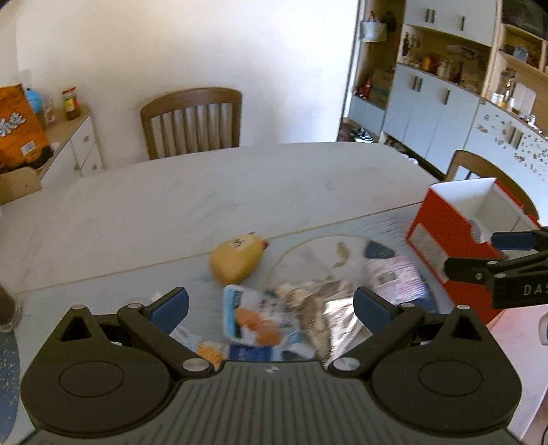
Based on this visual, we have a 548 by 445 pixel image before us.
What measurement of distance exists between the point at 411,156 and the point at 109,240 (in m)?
2.69

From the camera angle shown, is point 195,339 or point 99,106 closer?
point 195,339

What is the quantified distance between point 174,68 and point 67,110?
501 mm

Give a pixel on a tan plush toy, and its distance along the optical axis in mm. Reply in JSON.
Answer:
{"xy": [236, 258], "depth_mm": 293}

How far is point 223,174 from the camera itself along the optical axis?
50.1 centimetres

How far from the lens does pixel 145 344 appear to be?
0.07 metres

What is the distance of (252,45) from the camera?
935 millimetres

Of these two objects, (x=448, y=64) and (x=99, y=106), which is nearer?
(x=99, y=106)

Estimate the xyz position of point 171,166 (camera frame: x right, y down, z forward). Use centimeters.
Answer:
(-21.4, -13.0, 51.4)

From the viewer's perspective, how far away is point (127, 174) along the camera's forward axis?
48.8cm

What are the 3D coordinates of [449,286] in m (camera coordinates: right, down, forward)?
(0.269, 0.090, 0.311)

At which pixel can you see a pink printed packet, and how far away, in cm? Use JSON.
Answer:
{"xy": [400, 277], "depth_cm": 28.1}

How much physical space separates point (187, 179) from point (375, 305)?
0.45 meters

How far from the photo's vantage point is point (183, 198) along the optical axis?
438 millimetres

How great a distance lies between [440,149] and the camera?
186.5cm

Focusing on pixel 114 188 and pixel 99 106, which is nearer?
pixel 114 188

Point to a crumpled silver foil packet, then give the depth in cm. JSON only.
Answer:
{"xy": [322, 308], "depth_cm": 24.9}

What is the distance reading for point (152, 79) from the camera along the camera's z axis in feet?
2.90

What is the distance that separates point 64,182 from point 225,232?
2.040 feet

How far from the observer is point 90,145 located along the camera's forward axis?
33.29 inches
